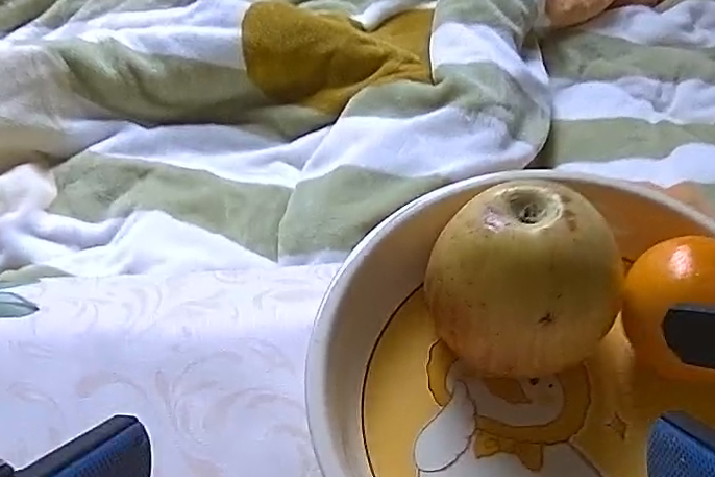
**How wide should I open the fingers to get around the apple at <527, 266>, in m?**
0.070 meters.

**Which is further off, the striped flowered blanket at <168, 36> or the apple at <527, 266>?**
The striped flowered blanket.

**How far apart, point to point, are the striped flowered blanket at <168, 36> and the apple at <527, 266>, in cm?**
49.7 centimeters.

